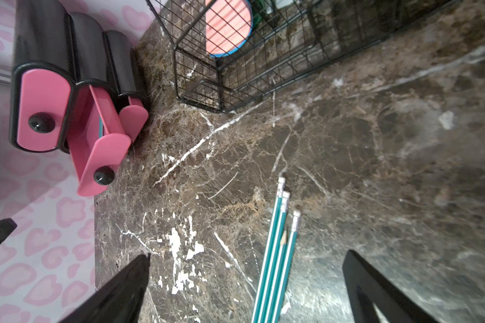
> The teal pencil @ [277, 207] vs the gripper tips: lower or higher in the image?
In the image, the teal pencil @ [277, 207] appears higher than the gripper tips.
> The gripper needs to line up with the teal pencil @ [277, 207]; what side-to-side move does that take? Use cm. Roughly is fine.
For the teal pencil @ [277, 207]: 4 cm to the right.
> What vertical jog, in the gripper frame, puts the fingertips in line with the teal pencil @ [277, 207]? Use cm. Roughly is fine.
For the arm to point straight at the teal pencil @ [277, 207], its up/down shift in the tool frame is 4 cm down.
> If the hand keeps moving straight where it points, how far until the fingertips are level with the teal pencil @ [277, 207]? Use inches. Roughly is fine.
Around 4 in forward.
